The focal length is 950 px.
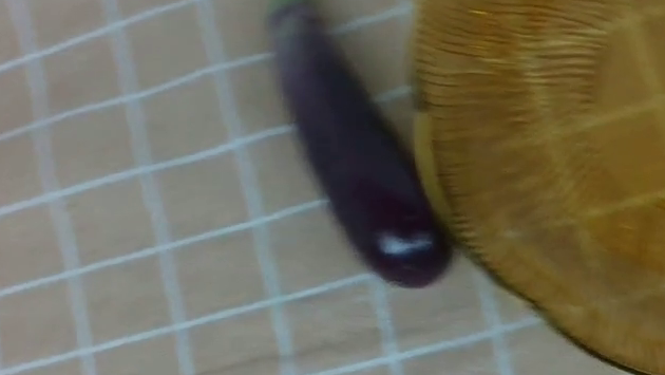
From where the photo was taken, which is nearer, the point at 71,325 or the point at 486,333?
the point at 486,333

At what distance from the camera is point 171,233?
46.4 centimetres

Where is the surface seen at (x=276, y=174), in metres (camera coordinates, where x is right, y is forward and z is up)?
(-0.026, 0.454, 0.006)

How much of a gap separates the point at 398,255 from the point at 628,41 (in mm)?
141

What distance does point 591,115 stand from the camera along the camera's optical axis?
1.355ft

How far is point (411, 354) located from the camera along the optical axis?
0.412 m

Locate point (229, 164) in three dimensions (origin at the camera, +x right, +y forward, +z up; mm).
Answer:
(-48, 463, 11)

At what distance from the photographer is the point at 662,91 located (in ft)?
1.332

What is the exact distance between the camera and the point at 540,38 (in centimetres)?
42.6

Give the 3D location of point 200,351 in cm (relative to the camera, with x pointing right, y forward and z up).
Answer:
(-6.1, 44.5, -7.6)

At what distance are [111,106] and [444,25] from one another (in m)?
0.177

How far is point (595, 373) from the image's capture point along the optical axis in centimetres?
38.3

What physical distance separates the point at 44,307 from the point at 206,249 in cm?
8.6

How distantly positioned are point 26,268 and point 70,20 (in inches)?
5.05

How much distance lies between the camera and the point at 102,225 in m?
0.477

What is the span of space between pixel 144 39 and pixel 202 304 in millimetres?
139

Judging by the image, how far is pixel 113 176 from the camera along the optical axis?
48.2 cm

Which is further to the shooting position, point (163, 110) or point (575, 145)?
point (163, 110)

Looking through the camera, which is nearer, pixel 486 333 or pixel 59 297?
pixel 486 333

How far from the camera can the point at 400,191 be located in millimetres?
395

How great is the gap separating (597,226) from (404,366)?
10.3cm
